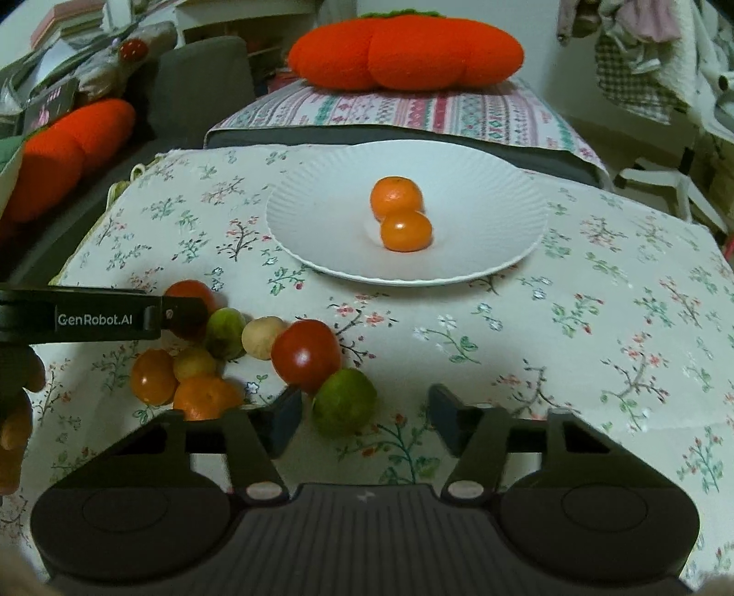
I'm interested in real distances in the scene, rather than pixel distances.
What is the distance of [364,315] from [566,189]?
0.931ft

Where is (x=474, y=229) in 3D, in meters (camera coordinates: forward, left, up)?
(0.243, -0.083, 0.062)

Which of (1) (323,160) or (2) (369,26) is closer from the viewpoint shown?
(1) (323,160)

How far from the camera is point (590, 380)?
16.9cm

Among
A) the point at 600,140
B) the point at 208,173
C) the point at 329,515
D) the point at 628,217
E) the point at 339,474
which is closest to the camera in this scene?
the point at 329,515

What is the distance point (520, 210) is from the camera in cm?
22.6

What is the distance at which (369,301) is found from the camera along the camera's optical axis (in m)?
0.22

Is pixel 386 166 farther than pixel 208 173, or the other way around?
pixel 208 173

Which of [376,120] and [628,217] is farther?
[376,120]

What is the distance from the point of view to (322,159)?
0.959ft

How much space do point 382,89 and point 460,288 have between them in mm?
344

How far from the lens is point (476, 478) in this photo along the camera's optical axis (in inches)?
2.35

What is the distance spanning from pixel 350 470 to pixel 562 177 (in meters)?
0.39

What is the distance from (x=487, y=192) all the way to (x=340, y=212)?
0.12 meters

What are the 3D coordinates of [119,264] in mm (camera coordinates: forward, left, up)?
(273, 243, 47)

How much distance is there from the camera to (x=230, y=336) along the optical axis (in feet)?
0.62

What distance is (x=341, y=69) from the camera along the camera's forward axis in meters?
0.36

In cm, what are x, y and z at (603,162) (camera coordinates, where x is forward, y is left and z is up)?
(111.9, -104.8, 65.5)

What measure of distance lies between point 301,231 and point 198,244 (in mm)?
115

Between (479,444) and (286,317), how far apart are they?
164mm

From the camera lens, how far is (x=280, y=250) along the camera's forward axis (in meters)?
0.27

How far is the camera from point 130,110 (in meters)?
0.40

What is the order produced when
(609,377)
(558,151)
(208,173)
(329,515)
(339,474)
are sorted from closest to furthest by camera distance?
1. (329,515)
2. (339,474)
3. (609,377)
4. (558,151)
5. (208,173)
